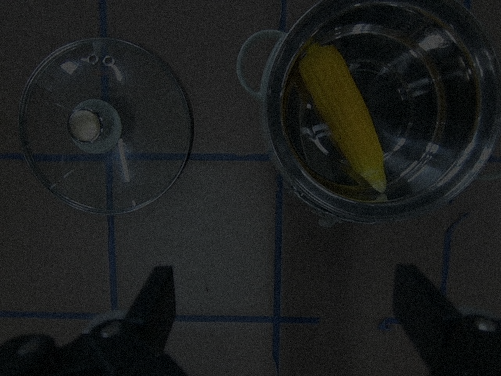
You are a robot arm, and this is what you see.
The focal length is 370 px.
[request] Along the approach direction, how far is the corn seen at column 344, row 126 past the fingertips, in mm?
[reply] ~273 mm
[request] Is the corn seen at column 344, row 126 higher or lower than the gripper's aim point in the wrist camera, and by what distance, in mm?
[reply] 52 mm up
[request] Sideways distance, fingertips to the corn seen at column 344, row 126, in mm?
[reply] 82 mm to the right
